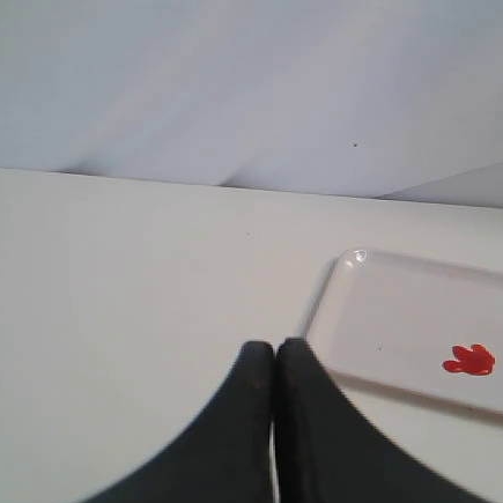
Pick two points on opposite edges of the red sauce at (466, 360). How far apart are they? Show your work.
True size: about 3.2 cm
Opposite edges: (451, 360), (494, 360)
Size in pixels = 494 - 451 = 43 px
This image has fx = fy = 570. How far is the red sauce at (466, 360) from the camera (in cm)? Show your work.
Depth = focal length * true size / size in pixels = 570 * 3.2 / 43 = 42.4 cm
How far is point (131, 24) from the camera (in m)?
0.57
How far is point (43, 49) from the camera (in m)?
0.59
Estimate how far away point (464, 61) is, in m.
0.55
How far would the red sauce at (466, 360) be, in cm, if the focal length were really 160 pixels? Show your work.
Depth = focal length * true size / size in pixels = 160 * 3.2 / 43 = 11.9 cm
